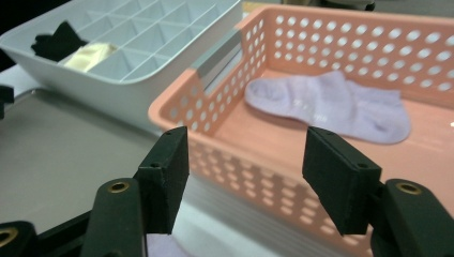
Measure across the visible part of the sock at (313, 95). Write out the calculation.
True size ≈ 16.7 cm
Opposite edges: (258, 79), (409, 123)
Apparent size = √((409 − 258)² + (123 − 79)²) = 157 px
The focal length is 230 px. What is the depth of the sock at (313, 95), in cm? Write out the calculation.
Distance = focal length × true size / apparent size = 230 × 16.7 / 157 = 24.5 cm
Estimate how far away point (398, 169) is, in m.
0.203
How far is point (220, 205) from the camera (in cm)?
20.7
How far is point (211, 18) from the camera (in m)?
0.368
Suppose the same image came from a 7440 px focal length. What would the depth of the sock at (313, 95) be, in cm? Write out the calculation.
Distance = focal length × true size / apparent size = 7440 × 16.7 / 157 = 791.4 cm
